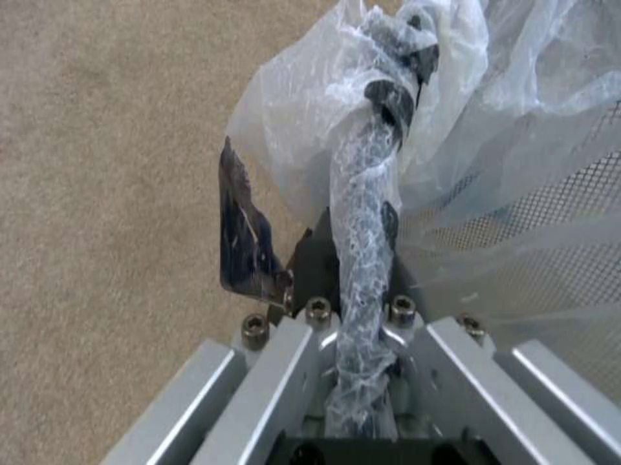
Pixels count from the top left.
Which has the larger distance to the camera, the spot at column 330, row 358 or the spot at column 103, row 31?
the spot at column 103, row 31

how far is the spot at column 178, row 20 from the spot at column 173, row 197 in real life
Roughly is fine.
roughly 19 cm

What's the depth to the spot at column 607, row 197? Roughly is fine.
roughly 17 cm

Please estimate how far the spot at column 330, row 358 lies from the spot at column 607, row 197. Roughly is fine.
roughly 18 cm

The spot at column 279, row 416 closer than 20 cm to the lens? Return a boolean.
true

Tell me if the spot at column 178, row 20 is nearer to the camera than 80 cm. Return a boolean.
true

